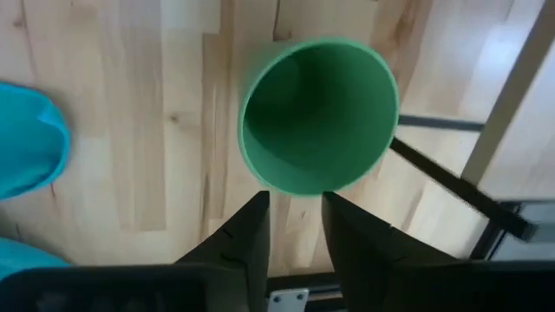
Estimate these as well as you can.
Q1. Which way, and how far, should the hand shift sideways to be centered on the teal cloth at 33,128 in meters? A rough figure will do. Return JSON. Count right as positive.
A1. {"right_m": -0.20}

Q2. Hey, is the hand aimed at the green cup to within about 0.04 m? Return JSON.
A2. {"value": true}

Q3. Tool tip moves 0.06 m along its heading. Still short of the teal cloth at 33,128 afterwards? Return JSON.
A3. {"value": true}

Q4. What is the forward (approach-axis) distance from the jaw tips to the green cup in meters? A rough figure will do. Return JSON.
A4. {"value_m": 0.13}

